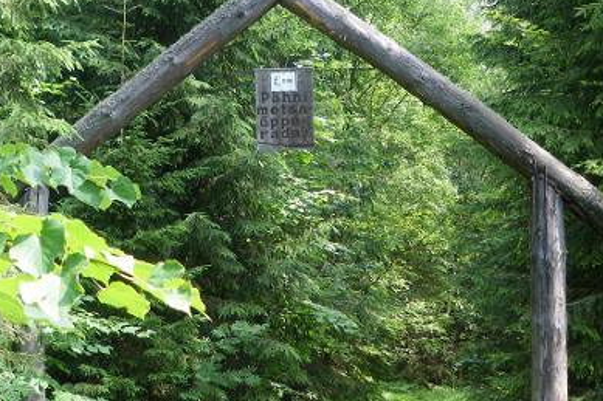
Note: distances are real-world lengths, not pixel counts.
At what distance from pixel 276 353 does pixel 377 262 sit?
244 inches

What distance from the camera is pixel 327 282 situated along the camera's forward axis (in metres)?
12.3

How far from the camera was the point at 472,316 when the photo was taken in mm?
18874

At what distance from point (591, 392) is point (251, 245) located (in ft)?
15.6

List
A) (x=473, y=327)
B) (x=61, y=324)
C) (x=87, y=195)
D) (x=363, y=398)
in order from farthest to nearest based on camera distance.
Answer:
(x=473, y=327), (x=363, y=398), (x=87, y=195), (x=61, y=324)

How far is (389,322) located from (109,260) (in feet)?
46.6

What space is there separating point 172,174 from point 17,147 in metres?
8.08

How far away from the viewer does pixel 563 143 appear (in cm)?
792

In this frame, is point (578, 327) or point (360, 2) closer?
point (578, 327)

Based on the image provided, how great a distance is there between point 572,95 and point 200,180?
15.2 feet

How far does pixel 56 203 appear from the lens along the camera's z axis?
990 cm

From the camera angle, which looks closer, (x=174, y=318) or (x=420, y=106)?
(x=174, y=318)

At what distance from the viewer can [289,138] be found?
7.23 m

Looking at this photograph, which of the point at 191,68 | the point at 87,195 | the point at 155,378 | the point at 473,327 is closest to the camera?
the point at 87,195

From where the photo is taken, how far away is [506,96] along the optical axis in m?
8.98

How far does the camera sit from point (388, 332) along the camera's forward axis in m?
16.6

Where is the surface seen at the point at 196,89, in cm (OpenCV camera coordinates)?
(-131, -138, 1043)

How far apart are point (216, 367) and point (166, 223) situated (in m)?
1.82

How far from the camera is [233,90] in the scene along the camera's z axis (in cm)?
1103

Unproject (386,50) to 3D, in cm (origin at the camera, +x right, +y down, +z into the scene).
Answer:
(72, -127, 710)

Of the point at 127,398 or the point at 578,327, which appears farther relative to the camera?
the point at 127,398

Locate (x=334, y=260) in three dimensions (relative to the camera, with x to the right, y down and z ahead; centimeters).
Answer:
(58, 109, 1500)

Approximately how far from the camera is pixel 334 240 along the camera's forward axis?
639 inches
